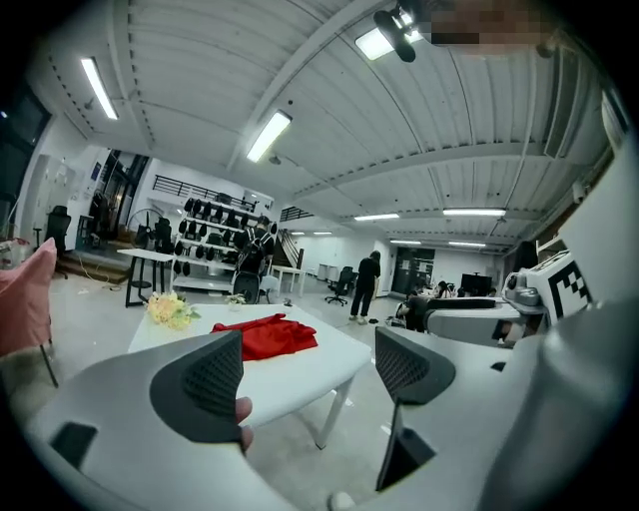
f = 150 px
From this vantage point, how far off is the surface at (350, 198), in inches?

148.6

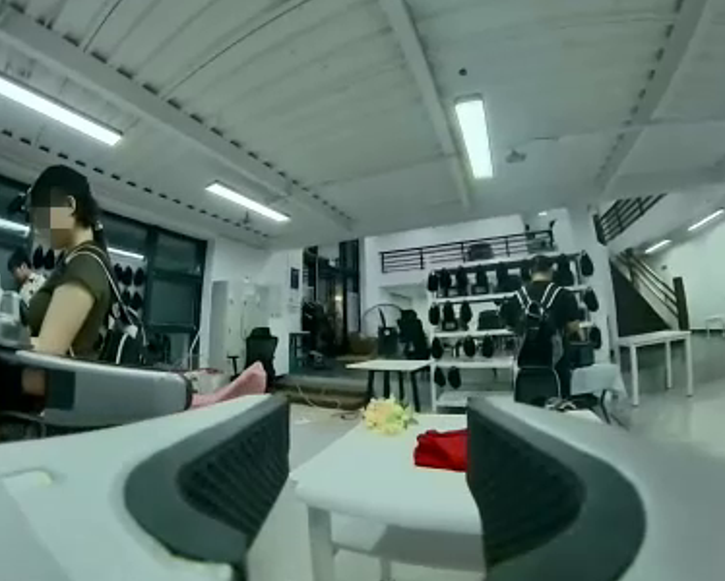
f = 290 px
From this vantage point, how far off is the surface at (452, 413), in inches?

140.6

